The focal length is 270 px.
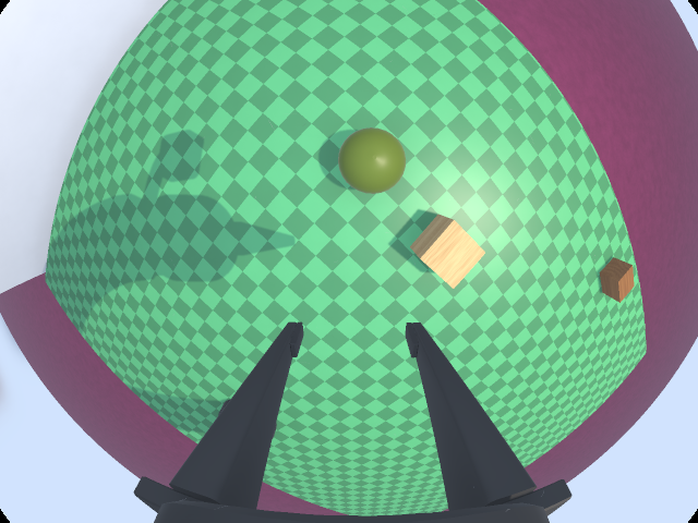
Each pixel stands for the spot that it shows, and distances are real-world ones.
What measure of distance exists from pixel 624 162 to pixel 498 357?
5.120ft

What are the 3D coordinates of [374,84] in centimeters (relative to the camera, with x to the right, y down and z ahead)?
(2.5, -17.0, 21.6)

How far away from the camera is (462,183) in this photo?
9.50 inches

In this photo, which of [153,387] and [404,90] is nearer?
[404,90]

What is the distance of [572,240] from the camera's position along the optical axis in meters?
0.253

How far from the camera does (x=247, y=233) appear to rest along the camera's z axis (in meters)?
0.260

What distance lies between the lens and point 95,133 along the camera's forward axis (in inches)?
8.71

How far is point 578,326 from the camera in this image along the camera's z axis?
0.944ft

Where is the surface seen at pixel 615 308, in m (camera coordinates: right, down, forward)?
(0.446, 0.079, 0.280)

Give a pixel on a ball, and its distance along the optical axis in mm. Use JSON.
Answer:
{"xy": [372, 160], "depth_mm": 185}

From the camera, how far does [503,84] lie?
0.680 ft

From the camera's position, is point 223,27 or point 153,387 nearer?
point 223,27

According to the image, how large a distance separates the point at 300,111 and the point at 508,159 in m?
0.218

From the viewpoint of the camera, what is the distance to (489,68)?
20.3cm

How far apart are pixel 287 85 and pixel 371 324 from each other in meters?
0.265

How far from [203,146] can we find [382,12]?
23.8cm

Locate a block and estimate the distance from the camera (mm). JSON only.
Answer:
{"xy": [447, 250], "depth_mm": 216}

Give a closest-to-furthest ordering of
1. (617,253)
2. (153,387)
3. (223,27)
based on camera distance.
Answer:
(223,27)
(617,253)
(153,387)

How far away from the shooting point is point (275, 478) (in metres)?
0.398
